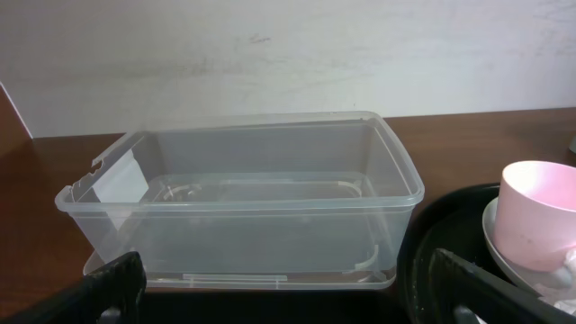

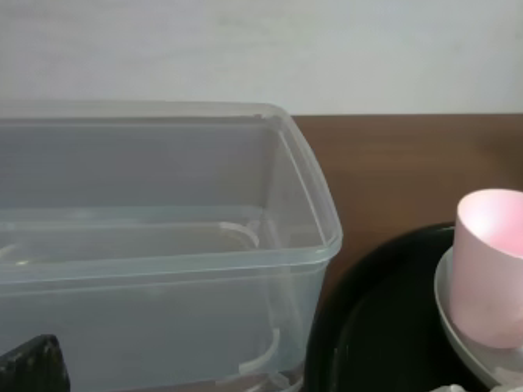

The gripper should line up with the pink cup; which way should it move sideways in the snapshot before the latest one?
right
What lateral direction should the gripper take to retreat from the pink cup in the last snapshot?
left
